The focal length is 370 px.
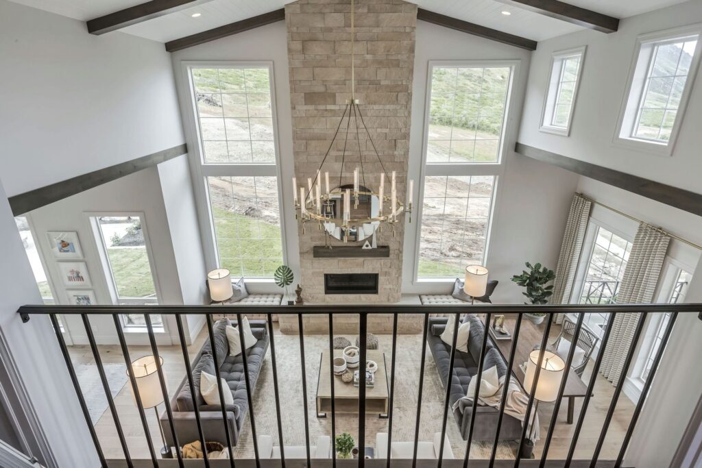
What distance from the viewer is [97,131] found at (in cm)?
365

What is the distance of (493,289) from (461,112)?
3063mm

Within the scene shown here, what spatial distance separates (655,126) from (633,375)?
10.4 ft

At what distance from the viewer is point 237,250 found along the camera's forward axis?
21.6 ft

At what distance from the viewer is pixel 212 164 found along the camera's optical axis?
19.7 feet

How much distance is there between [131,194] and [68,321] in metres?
2.33

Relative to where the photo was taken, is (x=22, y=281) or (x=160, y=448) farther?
(x=160, y=448)

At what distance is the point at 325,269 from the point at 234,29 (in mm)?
3741

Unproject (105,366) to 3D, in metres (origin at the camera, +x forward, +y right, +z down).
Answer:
(5.27, -3.51, 1.90)

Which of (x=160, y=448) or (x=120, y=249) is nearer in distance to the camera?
(x=160, y=448)

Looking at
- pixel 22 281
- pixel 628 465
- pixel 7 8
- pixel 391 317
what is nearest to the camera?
pixel 22 281

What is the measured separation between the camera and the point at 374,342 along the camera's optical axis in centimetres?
528

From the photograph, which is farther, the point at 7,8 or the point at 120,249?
the point at 120,249

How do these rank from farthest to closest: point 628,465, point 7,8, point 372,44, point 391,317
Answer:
point 391,317 → point 372,44 → point 7,8 → point 628,465

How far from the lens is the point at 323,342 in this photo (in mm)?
5965

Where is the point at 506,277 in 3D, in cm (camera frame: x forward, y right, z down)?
(664, 281, 79)

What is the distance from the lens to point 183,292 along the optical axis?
5.55 metres

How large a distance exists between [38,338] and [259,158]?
480 centimetres

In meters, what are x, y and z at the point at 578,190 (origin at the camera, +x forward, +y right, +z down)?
(6.00, 3.69, -0.70)

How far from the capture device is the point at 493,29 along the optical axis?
5.23m

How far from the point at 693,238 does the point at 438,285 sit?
355cm

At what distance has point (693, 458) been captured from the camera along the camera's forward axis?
157 centimetres

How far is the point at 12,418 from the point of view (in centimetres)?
147
